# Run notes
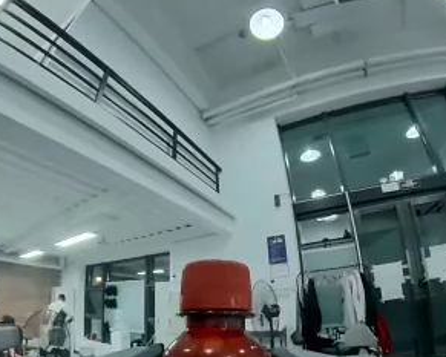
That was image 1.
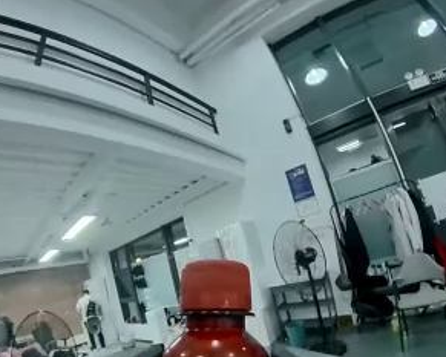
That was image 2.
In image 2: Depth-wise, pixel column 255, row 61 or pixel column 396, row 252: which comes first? Pixel column 396, row 252.
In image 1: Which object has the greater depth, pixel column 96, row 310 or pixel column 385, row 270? Pixel column 96, row 310.
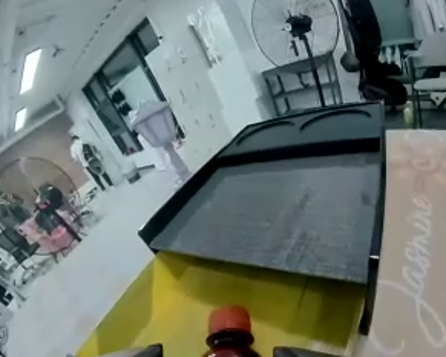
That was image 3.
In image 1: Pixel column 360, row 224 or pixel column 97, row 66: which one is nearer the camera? Pixel column 97, row 66.
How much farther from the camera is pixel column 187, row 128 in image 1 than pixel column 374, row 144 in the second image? 1.47 meters.
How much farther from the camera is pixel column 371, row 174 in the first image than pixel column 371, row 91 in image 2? 0.76 meters.
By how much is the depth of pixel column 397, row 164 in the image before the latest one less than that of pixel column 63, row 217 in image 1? 0.65 meters.
